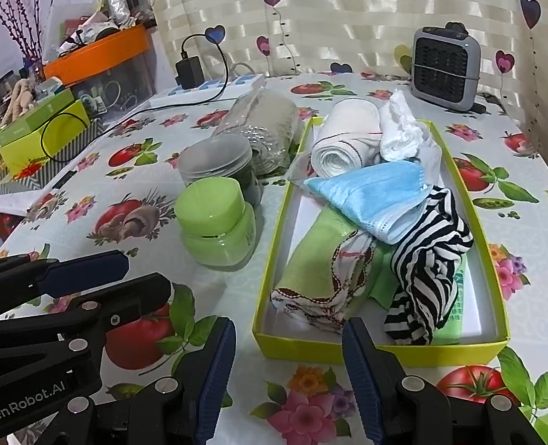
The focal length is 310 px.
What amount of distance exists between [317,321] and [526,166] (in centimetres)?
34.0

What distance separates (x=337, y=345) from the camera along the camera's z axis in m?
0.152

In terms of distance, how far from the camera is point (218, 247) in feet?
0.728

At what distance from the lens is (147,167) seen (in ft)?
1.353

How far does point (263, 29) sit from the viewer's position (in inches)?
22.58

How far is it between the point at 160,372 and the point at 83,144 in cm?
59.2

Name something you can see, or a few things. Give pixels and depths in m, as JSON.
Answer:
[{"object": "yellow box", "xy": [437, 355], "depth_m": 0.143}]

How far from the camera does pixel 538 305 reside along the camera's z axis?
0.163m

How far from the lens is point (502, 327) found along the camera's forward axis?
0.133 metres

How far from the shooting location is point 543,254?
0.635 ft

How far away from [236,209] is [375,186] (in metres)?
0.096

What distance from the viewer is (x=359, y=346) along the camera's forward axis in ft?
0.307

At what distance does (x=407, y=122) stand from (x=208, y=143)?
0.183 meters

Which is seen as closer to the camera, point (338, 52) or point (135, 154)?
point (135, 154)

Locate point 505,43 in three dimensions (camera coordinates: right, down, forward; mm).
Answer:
(451, -376, 399)

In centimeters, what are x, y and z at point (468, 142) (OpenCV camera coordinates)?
(25.9, -11.4, 34.2)

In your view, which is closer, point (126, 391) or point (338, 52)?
point (126, 391)

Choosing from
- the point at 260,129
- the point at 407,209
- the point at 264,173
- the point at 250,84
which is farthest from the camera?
the point at 250,84
